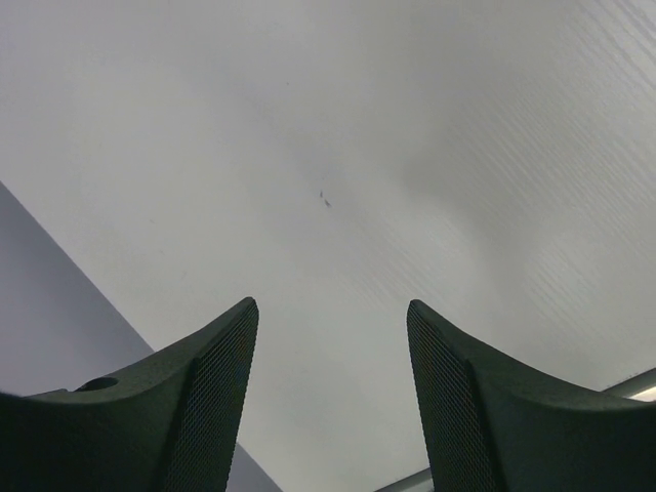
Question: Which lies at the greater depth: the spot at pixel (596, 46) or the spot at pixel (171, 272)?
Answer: the spot at pixel (171, 272)

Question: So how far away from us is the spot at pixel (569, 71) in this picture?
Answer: about 0.227 m

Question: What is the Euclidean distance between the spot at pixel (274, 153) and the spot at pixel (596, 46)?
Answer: about 0.217 m

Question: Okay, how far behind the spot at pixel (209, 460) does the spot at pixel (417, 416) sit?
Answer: about 0.257 m

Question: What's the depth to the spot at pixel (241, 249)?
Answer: about 0.357 m

